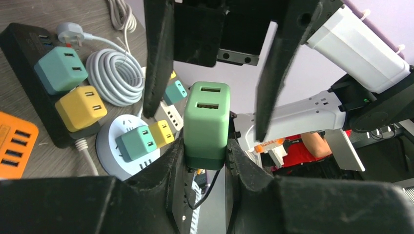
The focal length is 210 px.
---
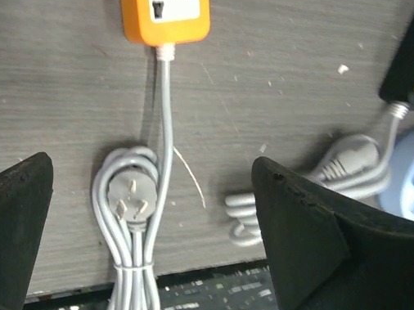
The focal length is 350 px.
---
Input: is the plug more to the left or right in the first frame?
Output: Left.
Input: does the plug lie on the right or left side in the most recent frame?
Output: Left.
